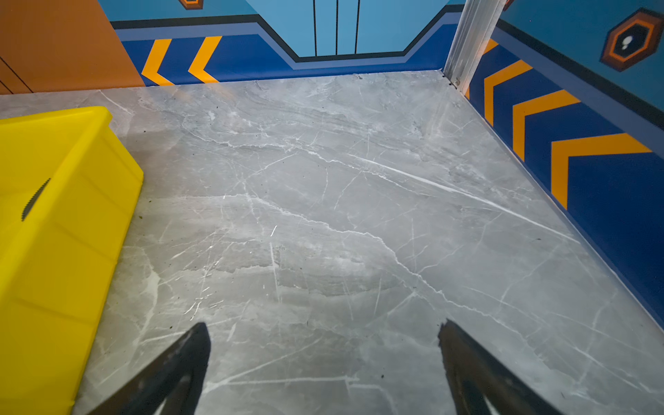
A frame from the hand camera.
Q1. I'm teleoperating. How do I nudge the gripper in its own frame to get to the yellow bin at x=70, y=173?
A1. Left: 18 cm; up: 3 cm; forward: 9 cm.

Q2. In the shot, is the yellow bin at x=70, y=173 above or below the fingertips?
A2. Above.

